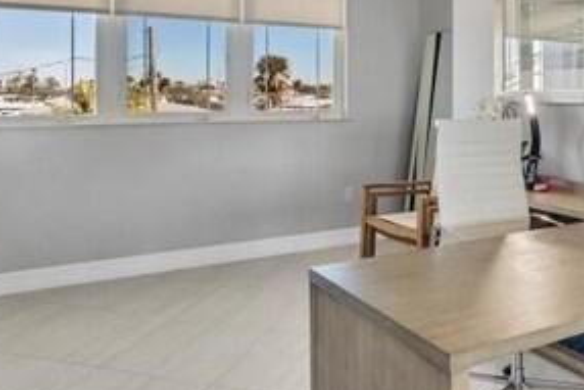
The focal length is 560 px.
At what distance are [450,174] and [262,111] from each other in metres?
2.34

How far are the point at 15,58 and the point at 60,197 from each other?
977mm

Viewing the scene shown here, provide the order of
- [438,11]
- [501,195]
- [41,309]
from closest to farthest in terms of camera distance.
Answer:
[501,195]
[41,309]
[438,11]

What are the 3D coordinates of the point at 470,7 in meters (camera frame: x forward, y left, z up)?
(3.59, -1.24, 1.30)

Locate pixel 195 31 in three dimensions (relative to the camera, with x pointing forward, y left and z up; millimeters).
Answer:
(4264, 730, 1275)

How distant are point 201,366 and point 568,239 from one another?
6.07 feet

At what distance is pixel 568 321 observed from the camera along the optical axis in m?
1.30

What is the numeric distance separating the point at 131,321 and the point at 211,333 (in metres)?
0.53

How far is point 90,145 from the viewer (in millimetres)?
4076

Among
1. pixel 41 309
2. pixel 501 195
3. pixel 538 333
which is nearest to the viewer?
pixel 538 333

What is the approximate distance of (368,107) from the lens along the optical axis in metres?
4.86

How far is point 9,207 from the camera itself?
3.94 m

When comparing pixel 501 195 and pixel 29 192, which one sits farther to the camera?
pixel 29 192

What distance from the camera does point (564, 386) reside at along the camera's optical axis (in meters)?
2.40

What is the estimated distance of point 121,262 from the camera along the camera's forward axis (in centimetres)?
427

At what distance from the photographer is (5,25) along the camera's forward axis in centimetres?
383

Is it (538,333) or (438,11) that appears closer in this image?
(538,333)

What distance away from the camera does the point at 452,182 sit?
8.32 ft

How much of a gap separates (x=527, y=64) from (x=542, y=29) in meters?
0.23

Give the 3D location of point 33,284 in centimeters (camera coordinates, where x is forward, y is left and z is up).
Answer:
(408, 167, -54)

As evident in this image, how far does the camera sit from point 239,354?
3.07 m

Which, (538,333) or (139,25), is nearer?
(538,333)

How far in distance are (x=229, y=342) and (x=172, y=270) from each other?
52.2 inches
